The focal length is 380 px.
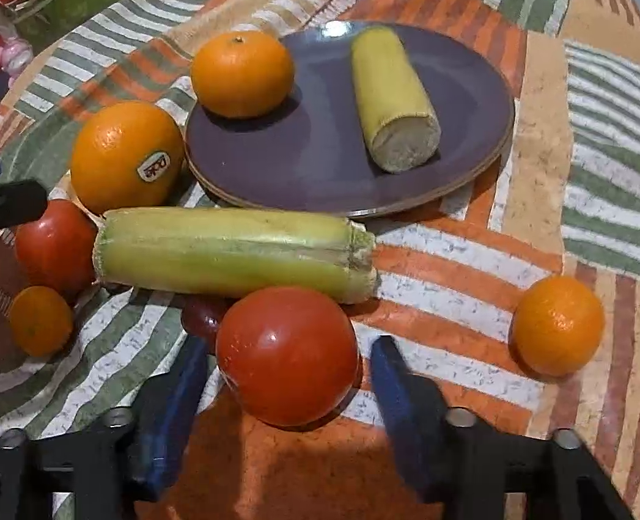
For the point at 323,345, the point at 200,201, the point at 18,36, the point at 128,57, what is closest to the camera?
the point at 323,345

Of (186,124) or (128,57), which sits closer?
(186,124)

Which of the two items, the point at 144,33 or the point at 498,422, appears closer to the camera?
the point at 498,422

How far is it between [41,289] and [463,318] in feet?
0.608

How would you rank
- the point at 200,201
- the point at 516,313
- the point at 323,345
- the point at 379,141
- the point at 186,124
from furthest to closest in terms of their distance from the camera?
the point at 186,124 > the point at 200,201 > the point at 379,141 > the point at 516,313 > the point at 323,345

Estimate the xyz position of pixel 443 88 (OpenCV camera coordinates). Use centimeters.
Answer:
(7.6, -10.1, 20.2)

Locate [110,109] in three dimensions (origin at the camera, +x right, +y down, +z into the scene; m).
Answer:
(-0.105, -0.077, 0.160)

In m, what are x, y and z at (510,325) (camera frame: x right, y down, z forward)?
(0.075, 0.026, 0.134)

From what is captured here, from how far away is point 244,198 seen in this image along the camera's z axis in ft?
0.552

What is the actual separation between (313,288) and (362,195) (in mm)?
57

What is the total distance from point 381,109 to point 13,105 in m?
0.398

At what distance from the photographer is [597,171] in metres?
0.162

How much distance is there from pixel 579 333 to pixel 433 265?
0.215 feet

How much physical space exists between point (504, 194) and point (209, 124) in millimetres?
174

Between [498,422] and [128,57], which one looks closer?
[498,422]

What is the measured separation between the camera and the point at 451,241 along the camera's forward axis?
0.152 meters

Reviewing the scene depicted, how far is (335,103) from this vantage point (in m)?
0.214

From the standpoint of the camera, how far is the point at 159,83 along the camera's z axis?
0.921 feet

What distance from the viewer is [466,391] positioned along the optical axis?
122 mm

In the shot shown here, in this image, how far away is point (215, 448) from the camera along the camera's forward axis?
112 millimetres

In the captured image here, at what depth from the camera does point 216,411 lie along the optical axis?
0.405ft

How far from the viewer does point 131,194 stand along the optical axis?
0.161 meters

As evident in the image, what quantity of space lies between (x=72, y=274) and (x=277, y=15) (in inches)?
10.12
